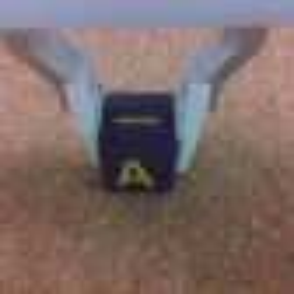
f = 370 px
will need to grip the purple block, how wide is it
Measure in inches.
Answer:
1.3 inches
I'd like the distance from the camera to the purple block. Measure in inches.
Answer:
6.3 inches
